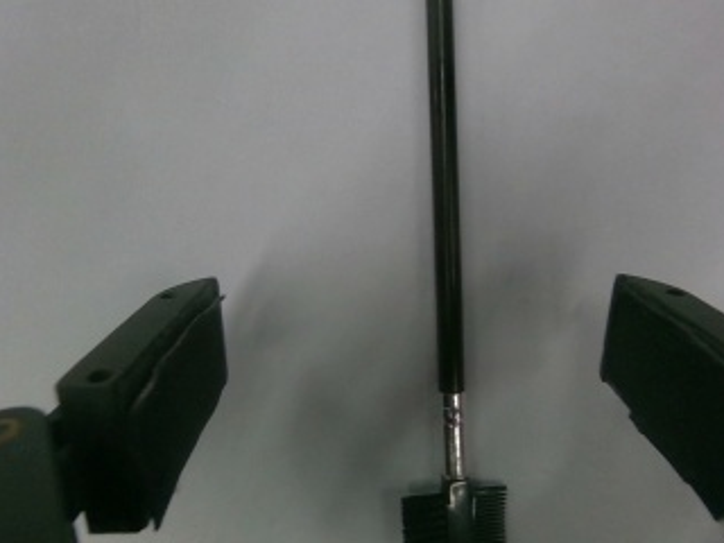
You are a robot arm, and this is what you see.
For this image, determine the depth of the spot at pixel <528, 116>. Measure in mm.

~111 millimetres

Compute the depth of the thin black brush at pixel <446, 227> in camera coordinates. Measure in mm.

~111 millimetres

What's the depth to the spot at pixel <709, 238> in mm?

~112 millimetres

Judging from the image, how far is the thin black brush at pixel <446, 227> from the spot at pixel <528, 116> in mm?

~31 millimetres

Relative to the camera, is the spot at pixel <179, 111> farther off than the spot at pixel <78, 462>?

yes

